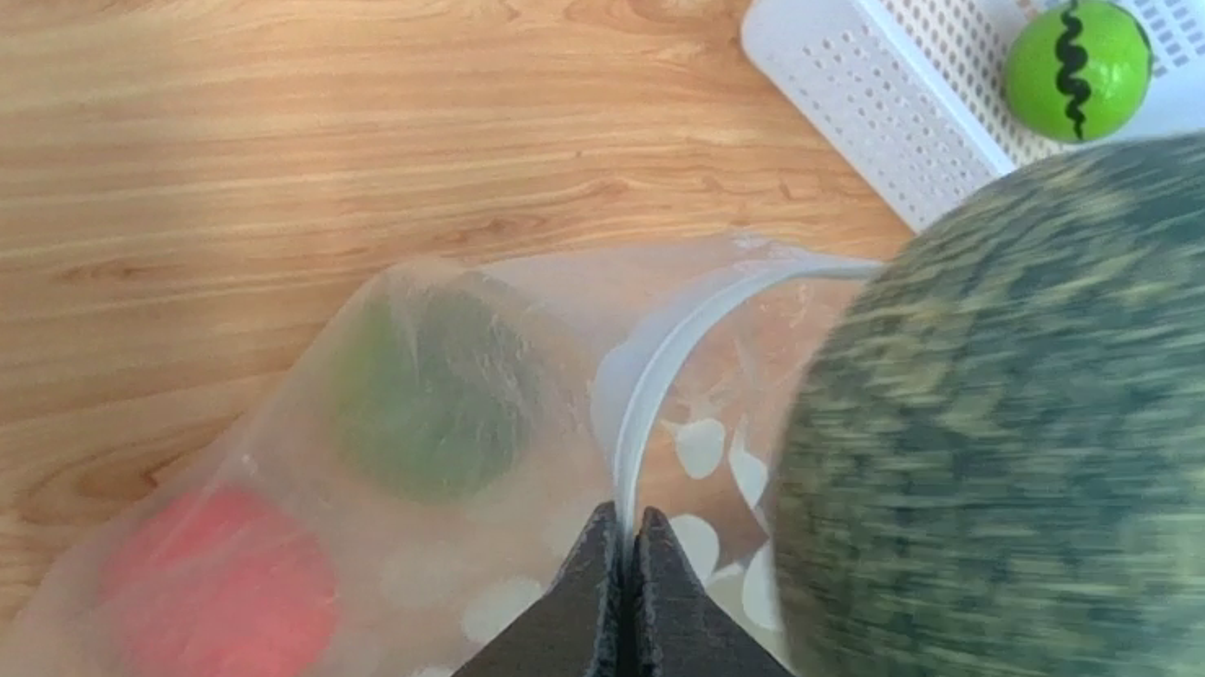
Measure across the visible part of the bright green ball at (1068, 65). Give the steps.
Physical size: about 8.1 cm
Opposite edges: (1012, 47), (1145, 91)
Apparent size = sqrt((1145 - 1012)^2 + (91 - 47)^2) = 140 px
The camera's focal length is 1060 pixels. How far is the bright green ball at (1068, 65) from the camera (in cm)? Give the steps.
Depth = focal length * physical size / apparent size = 1060 * 8.1 / 140 = 61.3 cm
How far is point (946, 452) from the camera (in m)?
0.12
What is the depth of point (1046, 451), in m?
0.11
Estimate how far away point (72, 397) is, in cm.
33.2
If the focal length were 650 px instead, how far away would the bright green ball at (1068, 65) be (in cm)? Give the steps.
Depth = focal length * physical size / apparent size = 650 * 8.1 / 140 = 37.6 cm
